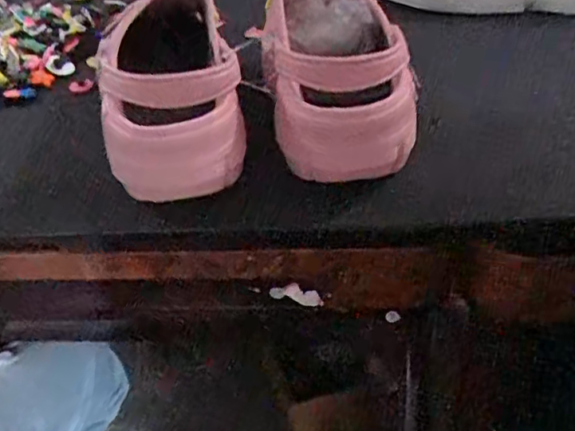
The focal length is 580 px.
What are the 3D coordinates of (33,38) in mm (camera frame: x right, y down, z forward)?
(-270, -188, 620)

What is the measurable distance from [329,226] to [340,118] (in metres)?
0.10

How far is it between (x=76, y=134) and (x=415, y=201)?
0.30 metres

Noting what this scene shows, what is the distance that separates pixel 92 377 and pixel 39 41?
1.285 feet

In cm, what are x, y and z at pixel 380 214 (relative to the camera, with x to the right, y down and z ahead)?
(7.0, -0.1, 42.9)

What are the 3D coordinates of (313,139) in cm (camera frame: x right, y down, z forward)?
(1.7, -4.9, 37.4)

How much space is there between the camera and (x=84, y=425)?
0.69 metres

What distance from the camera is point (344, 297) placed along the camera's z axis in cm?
47.7

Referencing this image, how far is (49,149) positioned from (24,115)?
51mm

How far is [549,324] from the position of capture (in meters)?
0.49

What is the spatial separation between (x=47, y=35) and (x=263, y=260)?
387 mm

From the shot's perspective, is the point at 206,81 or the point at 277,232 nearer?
the point at 206,81

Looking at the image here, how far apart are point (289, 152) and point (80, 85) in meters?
0.28

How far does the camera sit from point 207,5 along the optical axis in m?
0.43

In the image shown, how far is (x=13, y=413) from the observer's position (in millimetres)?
590

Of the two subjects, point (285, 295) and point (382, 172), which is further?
point (285, 295)

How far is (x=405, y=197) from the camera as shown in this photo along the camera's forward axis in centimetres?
42.5

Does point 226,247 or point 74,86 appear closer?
point 226,247

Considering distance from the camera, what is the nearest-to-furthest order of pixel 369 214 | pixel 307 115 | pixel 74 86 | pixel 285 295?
pixel 307 115, pixel 369 214, pixel 285 295, pixel 74 86

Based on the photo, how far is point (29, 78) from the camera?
1.856 ft

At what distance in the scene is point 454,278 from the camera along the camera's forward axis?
1.522 ft

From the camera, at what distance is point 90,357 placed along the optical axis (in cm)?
70.4

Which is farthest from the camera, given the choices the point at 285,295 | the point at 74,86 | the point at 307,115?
the point at 74,86
